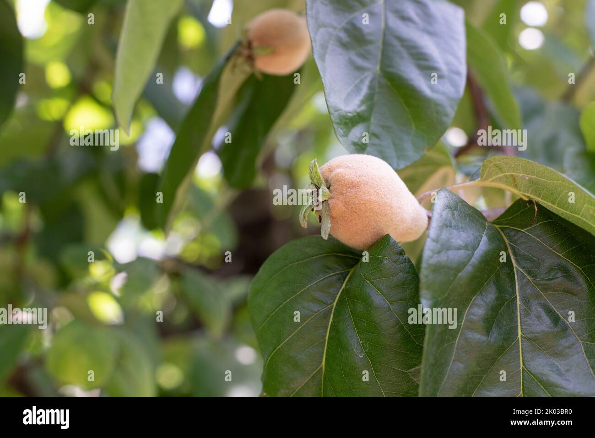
<question>For this image, is the camera closer to the green leaf @ (189, 142) or not, when compared with the fruit calyx @ (317, 200)? (Y/N)</question>
<answer>N</answer>
<question>Checking: how far is the fuzzy pear-shaped fruit @ (370, 202) from my camera right now (mm)?</question>
<answer>Around 319 millimetres</answer>
<question>What distance is there between the fuzzy pear-shaped fruit @ (370, 202) and the fruit calyx @ (317, 200) (mm)?</question>
<answer>Around 21 millimetres</answer>
<question>Point (524, 328) or point (279, 54): which one is farther away from the camera?</question>
<answer>Point (279, 54)</answer>
<question>Kindly provide the distance between point (515, 327) and the green leaf @ (189, 142). In mm, please.</question>
<answer>Around 197 millimetres</answer>
<question>Say whether point (515, 327) is located less than 200 millimetres from the camera that shot this. (Y/N)</question>
<answer>N</answer>
<question>In three-dimensional space, how far apart are point (466, 296) and point (279, 54) (mm)?</question>
<answer>Around 180 millimetres</answer>
